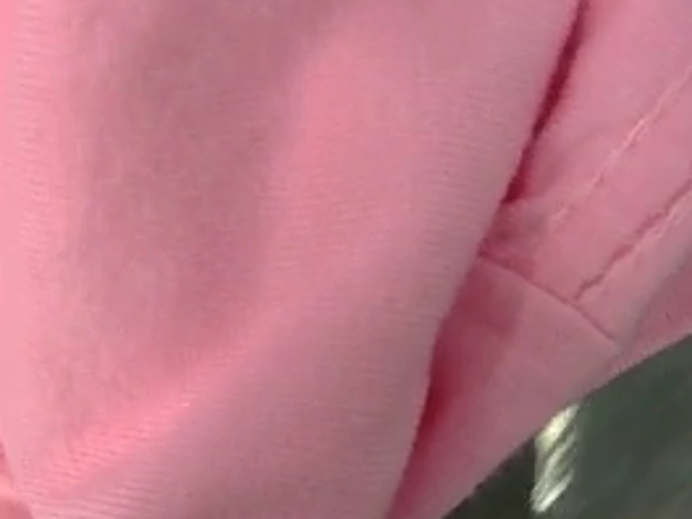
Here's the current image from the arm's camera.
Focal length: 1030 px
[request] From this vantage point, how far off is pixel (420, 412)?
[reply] 104 mm, roughly.
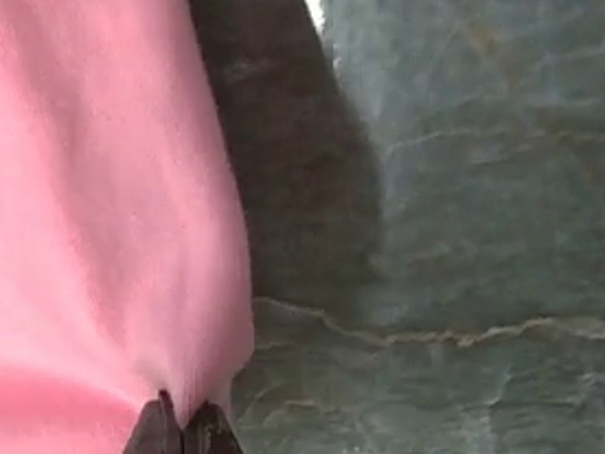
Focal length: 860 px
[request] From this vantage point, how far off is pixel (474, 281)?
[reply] 150 mm, roughly.
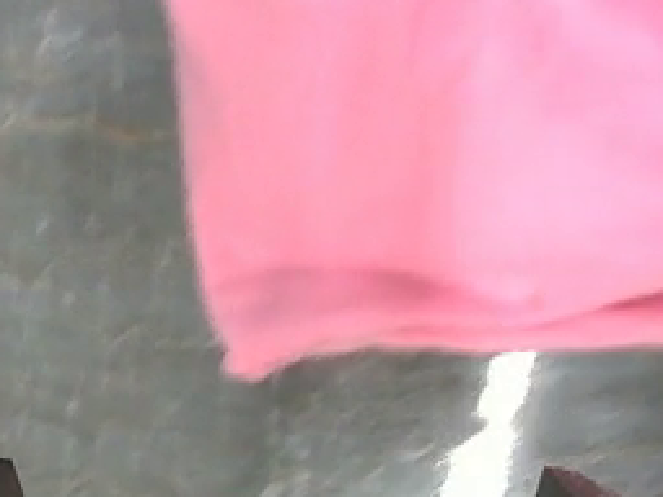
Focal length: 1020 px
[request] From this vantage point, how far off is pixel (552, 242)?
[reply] 237 mm, roughly.
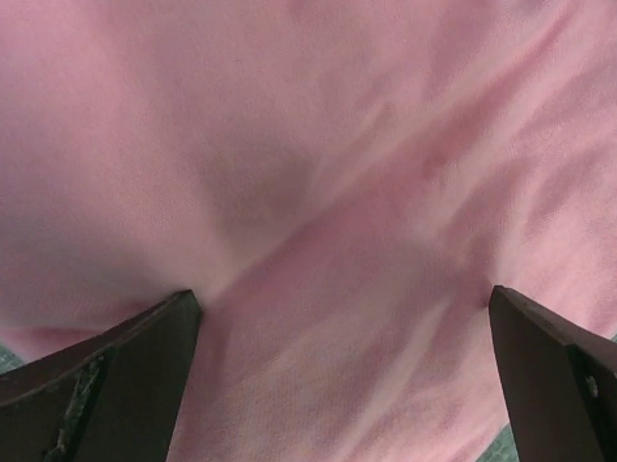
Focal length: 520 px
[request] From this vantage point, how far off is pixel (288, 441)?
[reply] 142 mm, roughly.
